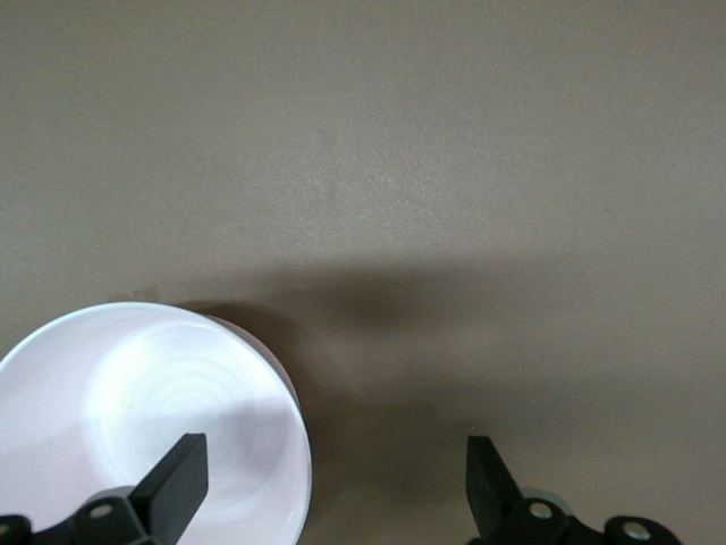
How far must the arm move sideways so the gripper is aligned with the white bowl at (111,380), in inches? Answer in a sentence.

Measured sideways from the fingers, the position of the white bowl is 4.0 inches to the left.

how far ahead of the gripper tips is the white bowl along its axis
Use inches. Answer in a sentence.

Counting only the direction the gripper points, the white bowl is ahead of the jaw tips by 1.2 inches.

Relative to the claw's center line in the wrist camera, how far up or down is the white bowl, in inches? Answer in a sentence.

From the hand camera's perspective, the white bowl is offset from the gripper centerline by 0.6 inches up.

